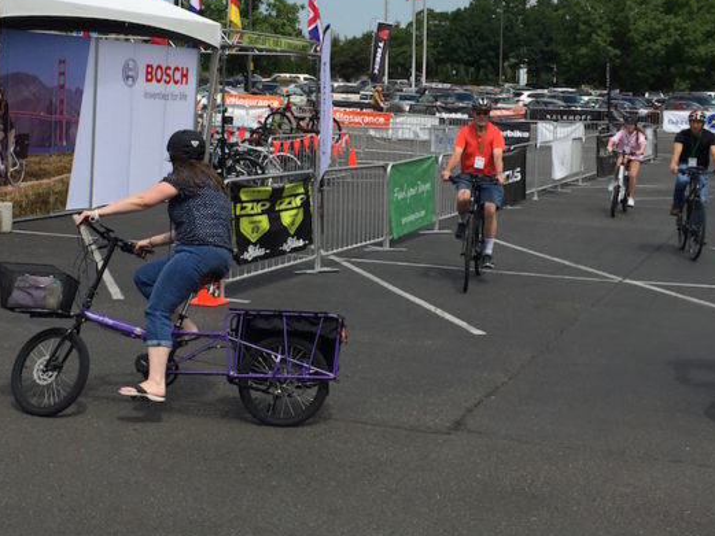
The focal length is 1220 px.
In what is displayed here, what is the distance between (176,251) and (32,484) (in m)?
1.78

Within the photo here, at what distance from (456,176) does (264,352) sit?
20.2 ft

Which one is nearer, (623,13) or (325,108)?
(325,108)

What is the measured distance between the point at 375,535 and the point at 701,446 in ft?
7.75

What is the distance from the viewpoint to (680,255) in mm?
15232

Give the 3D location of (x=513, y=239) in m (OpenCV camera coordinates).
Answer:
(2.13, -0.40, 16.64)

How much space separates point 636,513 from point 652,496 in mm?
282

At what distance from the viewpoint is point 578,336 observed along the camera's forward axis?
982 centimetres

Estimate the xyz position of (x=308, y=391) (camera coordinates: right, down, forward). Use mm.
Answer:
(-280, 697, 6935)

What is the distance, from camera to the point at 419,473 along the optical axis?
6.02 metres

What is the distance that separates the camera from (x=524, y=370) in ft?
27.8

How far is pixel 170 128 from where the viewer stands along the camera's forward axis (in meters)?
19.6

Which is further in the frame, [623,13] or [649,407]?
[623,13]

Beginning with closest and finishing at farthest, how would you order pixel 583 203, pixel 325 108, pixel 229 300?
pixel 229 300 → pixel 325 108 → pixel 583 203

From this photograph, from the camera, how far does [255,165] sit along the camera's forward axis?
865 inches

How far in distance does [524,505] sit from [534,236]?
11.6 meters

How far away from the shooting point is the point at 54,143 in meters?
17.1

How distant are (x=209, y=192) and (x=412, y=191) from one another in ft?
30.2

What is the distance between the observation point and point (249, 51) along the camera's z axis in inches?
824

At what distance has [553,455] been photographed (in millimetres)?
6403

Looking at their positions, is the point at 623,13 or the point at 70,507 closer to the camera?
the point at 70,507

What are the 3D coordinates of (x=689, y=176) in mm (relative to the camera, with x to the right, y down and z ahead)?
(4117, -1143, 15164)

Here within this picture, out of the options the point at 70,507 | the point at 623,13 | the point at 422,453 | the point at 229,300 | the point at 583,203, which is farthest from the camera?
the point at 623,13
